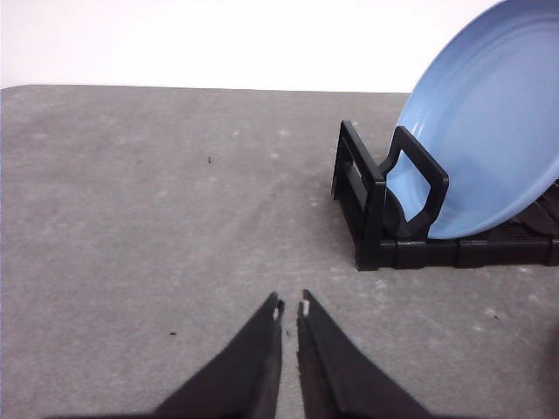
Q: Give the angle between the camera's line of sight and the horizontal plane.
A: 33 deg
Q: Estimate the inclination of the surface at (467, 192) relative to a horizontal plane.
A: 63 deg
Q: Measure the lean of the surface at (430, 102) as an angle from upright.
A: 26 deg
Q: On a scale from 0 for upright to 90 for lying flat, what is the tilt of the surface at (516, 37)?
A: 8 deg
